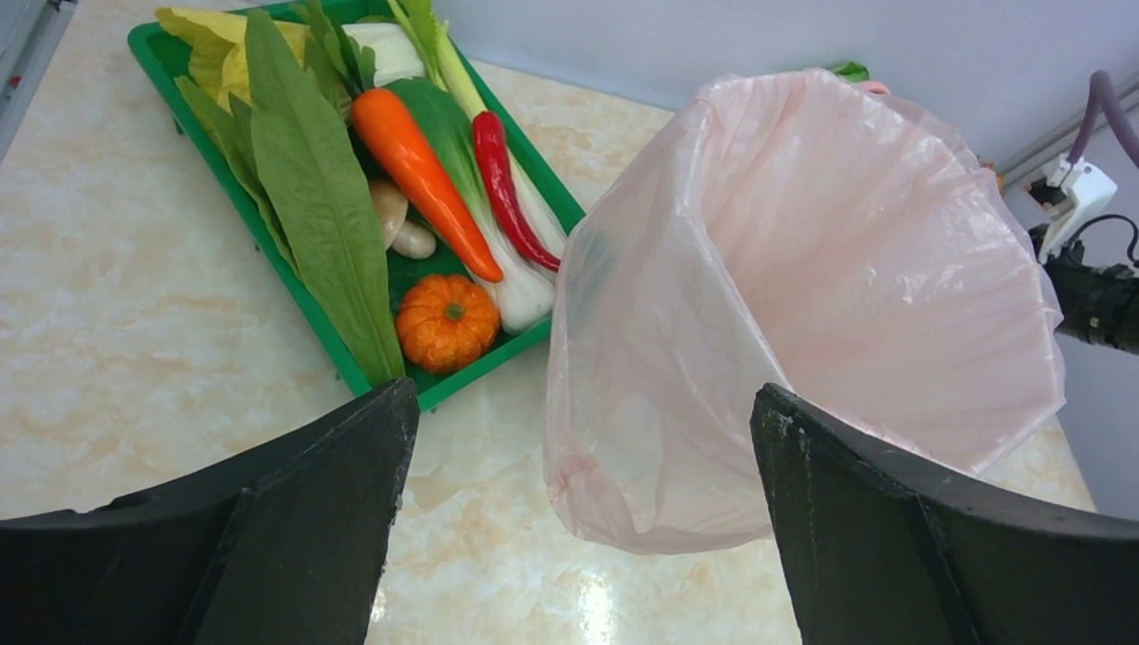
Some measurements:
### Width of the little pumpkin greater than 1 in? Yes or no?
yes

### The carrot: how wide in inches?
~1.4 in

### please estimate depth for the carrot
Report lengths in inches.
~17.1 in

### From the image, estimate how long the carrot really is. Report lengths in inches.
~6.7 in

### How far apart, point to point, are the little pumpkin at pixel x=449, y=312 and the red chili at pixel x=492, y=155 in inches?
~5.4 in

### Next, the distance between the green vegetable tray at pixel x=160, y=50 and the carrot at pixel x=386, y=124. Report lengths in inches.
~7.6 in

